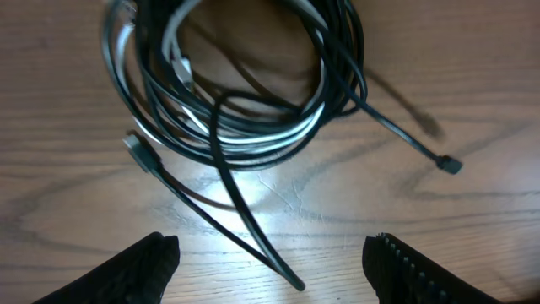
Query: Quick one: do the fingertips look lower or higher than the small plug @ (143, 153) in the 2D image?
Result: The fingertips are lower in the 2D image.
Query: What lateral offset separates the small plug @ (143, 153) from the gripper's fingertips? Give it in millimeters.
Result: Looks like 89 mm to the left.
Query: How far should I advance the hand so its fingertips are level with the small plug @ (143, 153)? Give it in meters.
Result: Still 0.101 m.
